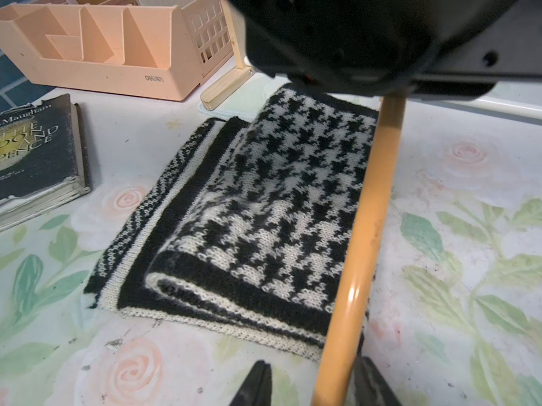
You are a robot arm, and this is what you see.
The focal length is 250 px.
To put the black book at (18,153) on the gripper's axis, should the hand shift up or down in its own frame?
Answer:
up
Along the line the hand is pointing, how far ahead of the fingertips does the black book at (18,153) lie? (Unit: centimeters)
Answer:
24.3 centimeters
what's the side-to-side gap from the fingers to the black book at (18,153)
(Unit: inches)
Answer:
left by 14.0 inches
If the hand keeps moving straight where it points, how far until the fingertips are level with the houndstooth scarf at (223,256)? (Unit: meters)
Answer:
0.075 meters
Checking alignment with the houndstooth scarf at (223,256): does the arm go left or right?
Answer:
left
